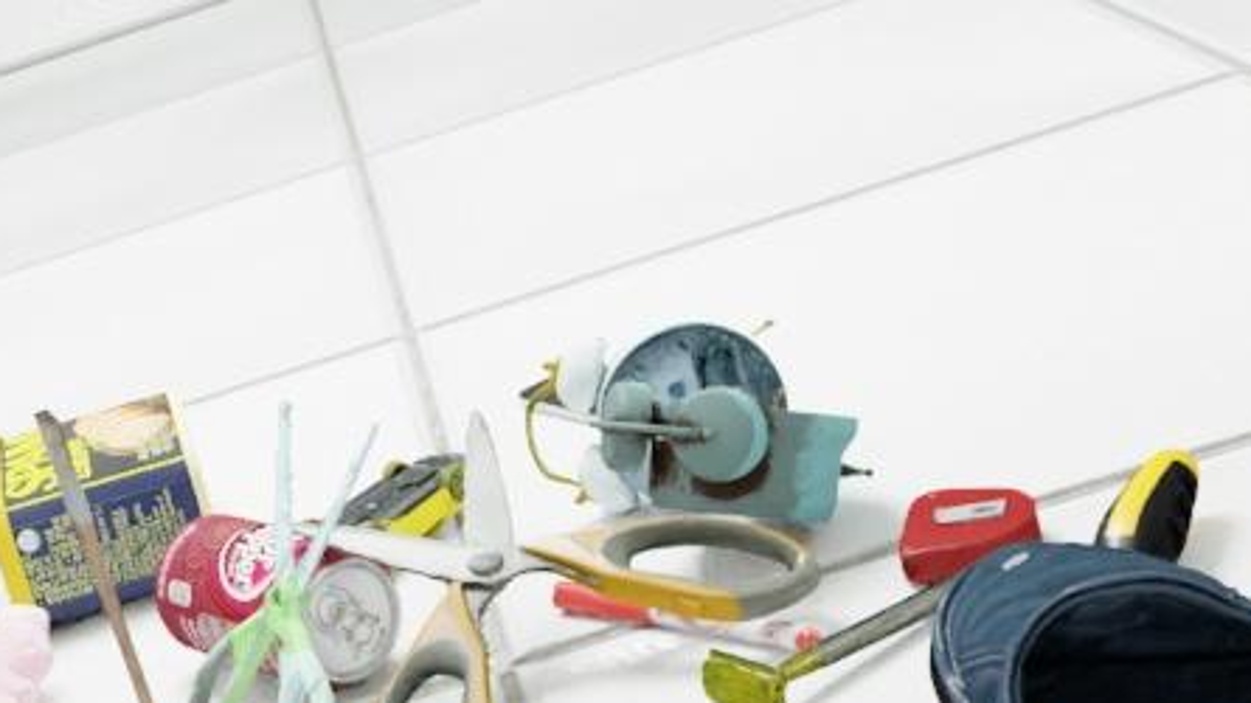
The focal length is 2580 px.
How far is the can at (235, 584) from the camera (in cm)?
110.1
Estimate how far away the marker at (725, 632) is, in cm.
102.2
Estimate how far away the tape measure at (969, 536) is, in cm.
100.4
